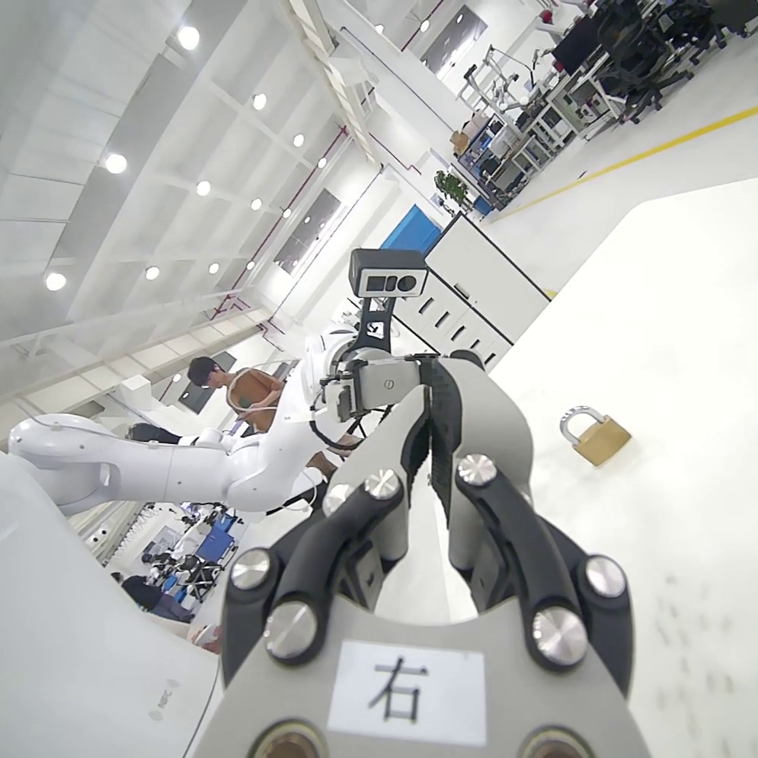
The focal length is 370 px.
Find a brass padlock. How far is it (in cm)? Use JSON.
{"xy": [605, 436], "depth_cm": 33.3}
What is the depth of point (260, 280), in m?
5.975
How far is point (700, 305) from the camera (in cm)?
35.2
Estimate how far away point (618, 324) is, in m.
0.450
